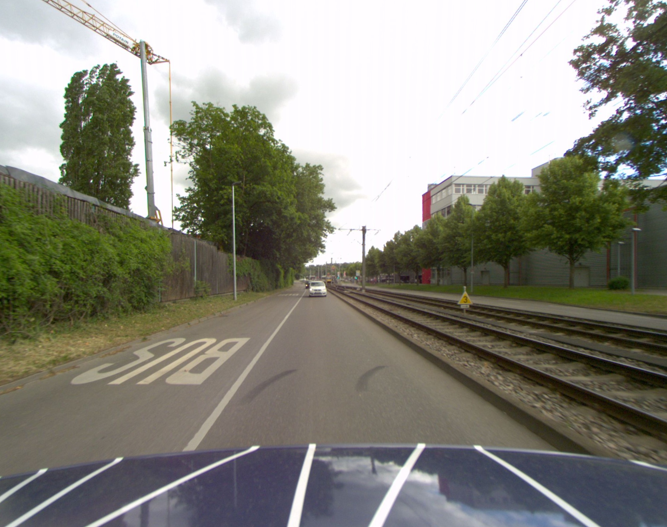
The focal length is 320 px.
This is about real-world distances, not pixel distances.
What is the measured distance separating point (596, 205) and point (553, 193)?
3.41 m

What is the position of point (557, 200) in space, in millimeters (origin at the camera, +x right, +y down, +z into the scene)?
(19375, -5391, 30055)

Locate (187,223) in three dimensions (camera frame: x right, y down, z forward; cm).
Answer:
(-1790, -483, 3832)

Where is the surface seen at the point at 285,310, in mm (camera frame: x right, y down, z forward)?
(-2695, 2602, 17183)

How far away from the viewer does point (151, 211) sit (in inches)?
1449

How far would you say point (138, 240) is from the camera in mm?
10133

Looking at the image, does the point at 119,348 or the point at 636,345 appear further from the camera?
the point at 636,345

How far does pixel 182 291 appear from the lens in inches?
579

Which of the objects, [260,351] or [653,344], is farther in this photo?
[653,344]

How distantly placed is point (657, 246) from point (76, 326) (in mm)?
41858

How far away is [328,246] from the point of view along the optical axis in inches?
1713

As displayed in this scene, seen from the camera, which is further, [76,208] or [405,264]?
[405,264]

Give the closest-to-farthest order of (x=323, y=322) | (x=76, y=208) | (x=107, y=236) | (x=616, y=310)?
(x=76, y=208) → (x=107, y=236) → (x=323, y=322) → (x=616, y=310)

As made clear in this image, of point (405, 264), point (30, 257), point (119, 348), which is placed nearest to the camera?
point (30, 257)

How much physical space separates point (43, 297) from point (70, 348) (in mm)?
1248

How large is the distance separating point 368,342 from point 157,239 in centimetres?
887

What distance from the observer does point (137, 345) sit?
7722 mm

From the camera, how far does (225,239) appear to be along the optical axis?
24.7 meters

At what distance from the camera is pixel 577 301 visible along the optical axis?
23035mm

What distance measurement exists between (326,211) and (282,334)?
111 ft

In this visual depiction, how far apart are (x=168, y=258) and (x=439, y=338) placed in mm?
11131

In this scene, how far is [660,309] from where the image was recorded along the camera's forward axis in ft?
54.6

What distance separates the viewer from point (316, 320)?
42.9ft
